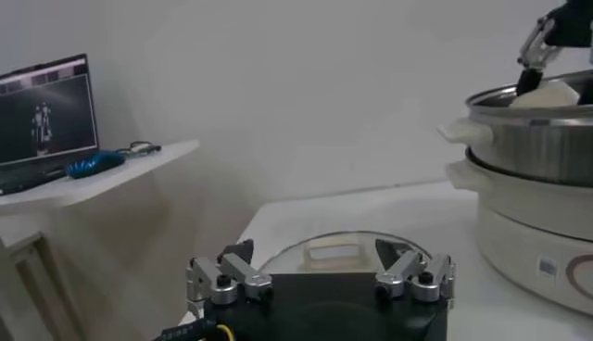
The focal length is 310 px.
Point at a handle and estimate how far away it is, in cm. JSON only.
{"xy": [466, 132], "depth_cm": 35.2}
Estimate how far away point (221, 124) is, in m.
0.783
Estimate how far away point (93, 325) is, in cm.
109.0
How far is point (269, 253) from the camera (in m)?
0.564
